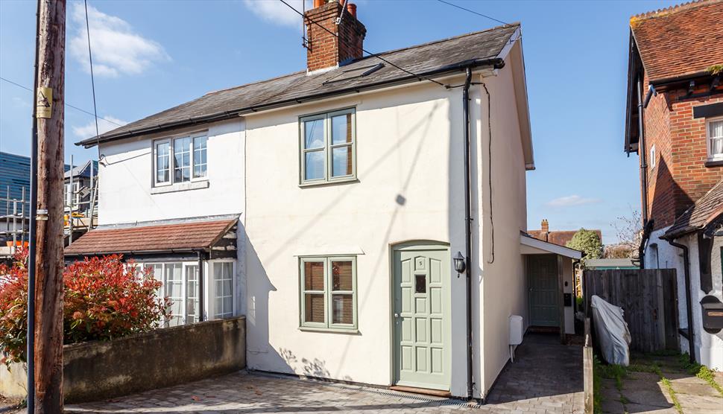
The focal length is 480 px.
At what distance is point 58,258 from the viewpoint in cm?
600

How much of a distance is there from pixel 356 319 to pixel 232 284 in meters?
3.17

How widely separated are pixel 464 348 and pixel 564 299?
795cm

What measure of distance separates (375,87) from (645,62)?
7.77m

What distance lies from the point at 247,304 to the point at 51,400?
4654 millimetres

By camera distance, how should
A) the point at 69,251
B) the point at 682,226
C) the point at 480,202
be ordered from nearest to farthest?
the point at 480,202 → the point at 682,226 → the point at 69,251

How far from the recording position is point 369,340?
350 inches

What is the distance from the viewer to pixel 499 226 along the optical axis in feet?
32.2

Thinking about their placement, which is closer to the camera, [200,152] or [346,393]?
[346,393]

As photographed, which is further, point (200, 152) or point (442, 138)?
point (200, 152)

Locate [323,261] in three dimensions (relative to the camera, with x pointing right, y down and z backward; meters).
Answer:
(-0.75, 1.08, -9.52)

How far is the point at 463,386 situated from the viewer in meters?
8.02

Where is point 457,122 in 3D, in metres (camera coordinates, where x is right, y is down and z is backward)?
(1.68, -1.48, -8.48)

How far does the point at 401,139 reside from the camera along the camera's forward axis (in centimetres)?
895

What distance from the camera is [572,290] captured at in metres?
14.7

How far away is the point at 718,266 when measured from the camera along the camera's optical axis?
366 inches

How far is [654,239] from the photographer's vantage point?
13.8 meters

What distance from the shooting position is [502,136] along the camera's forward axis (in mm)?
10625

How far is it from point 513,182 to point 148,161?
9.42 meters

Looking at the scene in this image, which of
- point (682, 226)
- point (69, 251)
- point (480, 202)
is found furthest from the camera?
point (69, 251)

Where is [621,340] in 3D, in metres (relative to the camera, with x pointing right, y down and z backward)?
(5.58, 2.87, -10.40)

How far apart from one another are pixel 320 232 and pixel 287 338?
2.28 meters

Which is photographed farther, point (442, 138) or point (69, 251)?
point (69, 251)
